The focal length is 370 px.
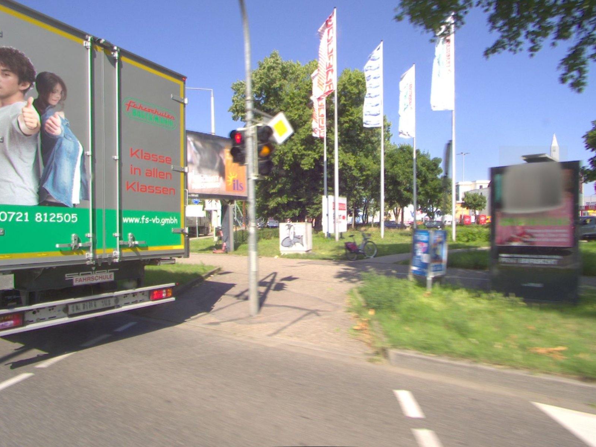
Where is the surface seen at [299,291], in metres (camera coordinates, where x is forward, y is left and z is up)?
(8.04, -0.04, -1.45)

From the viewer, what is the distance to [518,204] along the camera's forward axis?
6.44 metres

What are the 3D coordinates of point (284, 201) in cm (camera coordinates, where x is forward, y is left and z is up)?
(4600, 171, 264)

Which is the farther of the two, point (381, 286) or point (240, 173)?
point (240, 173)

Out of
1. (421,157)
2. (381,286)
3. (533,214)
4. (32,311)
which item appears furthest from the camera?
(421,157)

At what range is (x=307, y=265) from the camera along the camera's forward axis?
12.0 metres

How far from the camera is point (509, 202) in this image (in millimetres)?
6510

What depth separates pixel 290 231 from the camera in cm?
1513

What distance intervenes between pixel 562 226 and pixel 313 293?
474cm

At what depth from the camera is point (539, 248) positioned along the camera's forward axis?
626 cm

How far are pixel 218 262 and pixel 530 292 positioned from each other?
10.00m

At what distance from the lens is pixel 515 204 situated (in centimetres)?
647

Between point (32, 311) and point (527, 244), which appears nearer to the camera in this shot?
point (527, 244)

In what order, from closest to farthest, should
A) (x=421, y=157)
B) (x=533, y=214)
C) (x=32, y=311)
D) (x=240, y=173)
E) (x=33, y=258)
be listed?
(x=33, y=258)
(x=533, y=214)
(x=32, y=311)
(x=240, y=173)
(x=421, y=157)

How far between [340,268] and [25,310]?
7639mm

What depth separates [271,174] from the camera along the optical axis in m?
6.24

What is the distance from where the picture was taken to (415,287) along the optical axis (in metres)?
6.13

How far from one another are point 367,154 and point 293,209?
11.5m

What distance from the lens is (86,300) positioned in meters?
6.52

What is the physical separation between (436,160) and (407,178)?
3866mm

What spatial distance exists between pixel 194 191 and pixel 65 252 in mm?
1894

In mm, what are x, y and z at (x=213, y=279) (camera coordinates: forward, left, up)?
(9763, 2223, -1418)

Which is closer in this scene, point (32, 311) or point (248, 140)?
point (248, 140)
